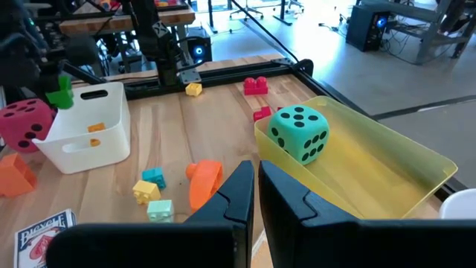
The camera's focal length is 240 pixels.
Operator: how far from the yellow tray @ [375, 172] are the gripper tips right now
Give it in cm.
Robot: 38.9 centimetres
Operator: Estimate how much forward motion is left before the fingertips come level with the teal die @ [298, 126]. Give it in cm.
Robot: 27.3 centimetres
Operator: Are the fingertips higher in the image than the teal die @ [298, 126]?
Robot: No
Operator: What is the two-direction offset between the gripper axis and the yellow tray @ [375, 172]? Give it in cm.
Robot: 23.1 centimetres right, 15.6 centimetres down
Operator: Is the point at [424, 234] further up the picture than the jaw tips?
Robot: No
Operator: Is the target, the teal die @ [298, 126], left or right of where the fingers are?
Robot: Right
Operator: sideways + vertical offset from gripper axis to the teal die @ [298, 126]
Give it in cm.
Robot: 8.8 centimetres right, 7.3 centimetres down
